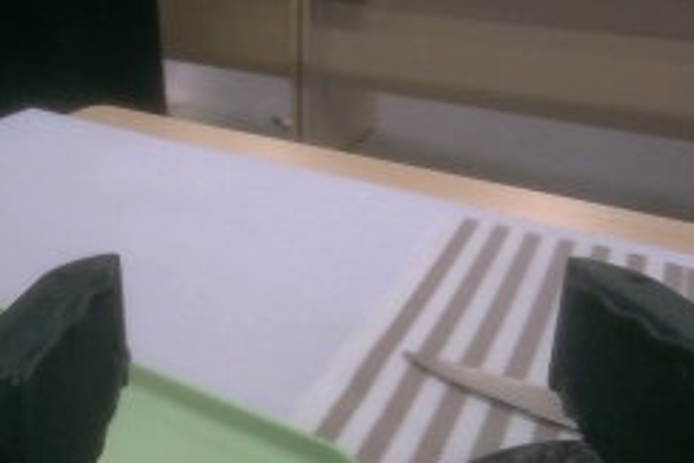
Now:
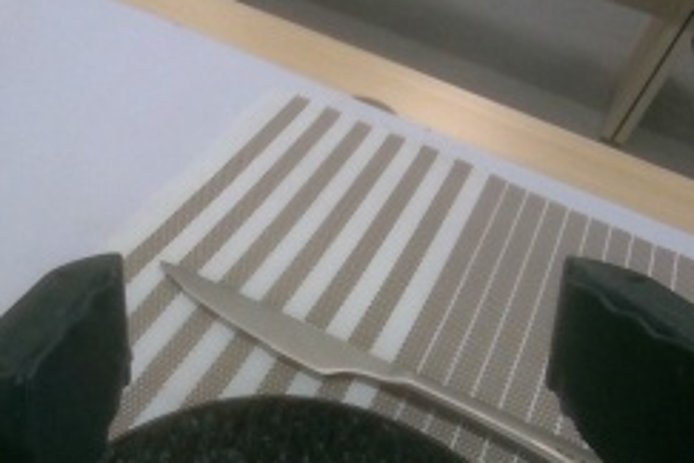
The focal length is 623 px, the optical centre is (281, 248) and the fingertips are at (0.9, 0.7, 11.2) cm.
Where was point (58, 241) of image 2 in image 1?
[307, 344]
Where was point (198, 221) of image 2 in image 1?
[422, 319]
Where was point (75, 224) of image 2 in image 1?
[317, 330]
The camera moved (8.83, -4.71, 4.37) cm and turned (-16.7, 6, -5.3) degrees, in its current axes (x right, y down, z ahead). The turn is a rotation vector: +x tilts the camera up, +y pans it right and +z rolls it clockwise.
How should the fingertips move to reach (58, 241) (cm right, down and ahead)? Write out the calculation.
In image 1: (307, 344)
Lens distortion: small
Corrected for the turn = (307, 344) rotated by (16.7, -6, 5.3) degrees = (241, 160)
Shift in x = 241 − 58 = 183 px
Pixels from centre = 241 − 281 = -40 px
Depth = (focal length × move right − pixels from centre × move ahead) ÷ shift = (623 × 8.83 − (-40) × 4.37) ÷ 183 = (5501.09 − (-174.8)) ÷ 183 = 5675.89 ÷ 183 = 31.0 cm
Right of the camera = (x − centre x) × depth ÷ focal length = (58 − 281) × 31.0 ÷ 623 = -11.1 cm
Down from the camera = (y − centre y) × depth ÷ focal length = (241 − 248) × 31.0 ÷ 623 = -0.3 cm
From the fingertips = (right, down, depth) − fingertips = (-11.1, -0.3, 31.0) − (0.9, 0.7, 11.2) = (-12.0, -1.0, 19.8) cm
Is that point where the fingertips would close? no
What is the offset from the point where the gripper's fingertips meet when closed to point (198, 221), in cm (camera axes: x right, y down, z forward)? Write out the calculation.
In image 1: (422, 319)
Lens distortion: small
Corrected for the turn = (422, 319) rotated by (16.7, -6, 5.3) degrees = (357, 146)
Shift in x = 357 − 198 = 159 px
Pixels from centre = 357 − 281 = 76 px
Depth = (focal length × move right − pixels from centre × move ahead) ÷ shift = (623 × 8.83 − 76 × 4.37) ÷ 159 = (5501.09 − 332.12) ÷ 159 = 5168.97 ÷ 159 = 32.5 cm
Right of the camera = (x − centre x) × depth ÷ focal length = (198 − 281) × 32.5 ÷ 623 = -4.3 cm
Down from the camera = (y − centre y) × depth ÷ focal length = (221 − 248) × 32.5 ÷ 623 = -1.4 cm
From the fingertips = (right, down, depth) − fingertips = (-4.3, -1.4, 32.5) − (0.9, 0.7, 11.2) = (-5.2, -2.1, 21.3) cm
Is that point where the fingertips would close? no
